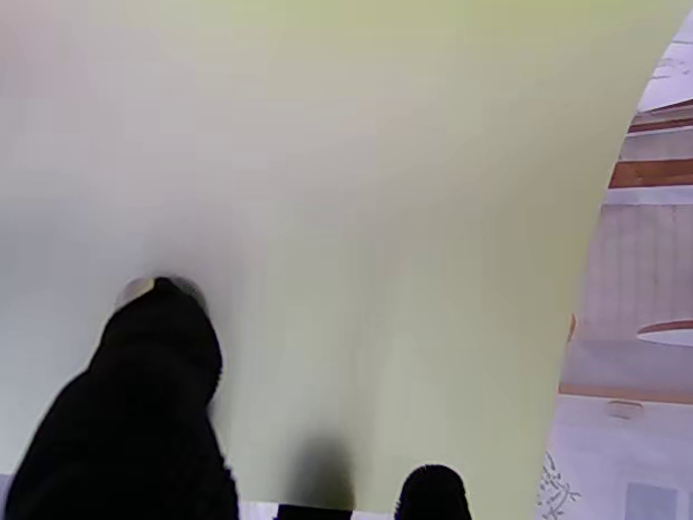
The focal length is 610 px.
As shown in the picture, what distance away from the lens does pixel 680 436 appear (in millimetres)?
497

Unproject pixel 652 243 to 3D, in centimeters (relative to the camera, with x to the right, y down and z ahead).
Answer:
(26.1, -1.2, 55.3)

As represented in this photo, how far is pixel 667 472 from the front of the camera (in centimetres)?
49.2

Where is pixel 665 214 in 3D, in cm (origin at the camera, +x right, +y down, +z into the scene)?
(26.9, -3.6, 55.0)

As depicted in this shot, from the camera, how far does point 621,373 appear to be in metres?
0.542

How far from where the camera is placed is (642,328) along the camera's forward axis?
1.785ft

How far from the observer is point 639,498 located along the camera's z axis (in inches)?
19.57

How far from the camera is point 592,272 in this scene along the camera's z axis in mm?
580

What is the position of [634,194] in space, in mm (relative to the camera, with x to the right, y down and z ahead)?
(248, -55, 562)

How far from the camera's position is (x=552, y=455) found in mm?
554

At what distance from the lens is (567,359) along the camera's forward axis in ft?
1.896

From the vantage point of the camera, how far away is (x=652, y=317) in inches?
21.32
